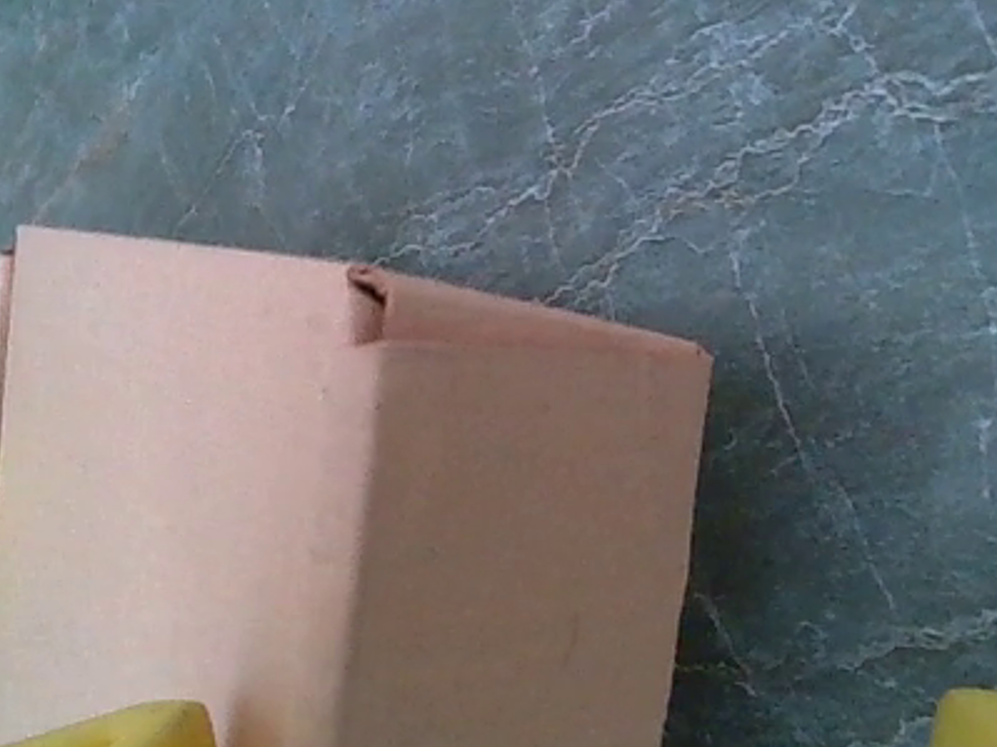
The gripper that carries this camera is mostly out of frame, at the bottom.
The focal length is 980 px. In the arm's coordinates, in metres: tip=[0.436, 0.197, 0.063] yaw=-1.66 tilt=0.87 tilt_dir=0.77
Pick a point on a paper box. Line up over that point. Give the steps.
Paper box: at (381, 580)
Spot straight below the gripper: (604, 726)
Offset right in the image ~ -0.005 m
Offset up in the image ~ 0.017 m
Image right, in the arm's axes = (cos(yaw), sin(yaw)) = (cos(-1.66), sin(-1.66)) = (-0.089, -0.996)
Image up, in the arm's axes = (-sin(yaw), cos(yaw)) = (0.996, -0.089)
Move = offset right * image right + offset up * image up = -0.005 * (-0.089, -0.996) + 0.017 * (0.996, -0.089) = (0.017, 0.003) m
Target = tip + move = (0.436, 0.197) + (0.017, 0.003) = (0.453, 0.200) m
Distance to move = sqrt(0.017**2 + 0.003**2) = 0.017 m
Lined up to begin with (within 0.02 m)? 0.017 < 0.02, so yes
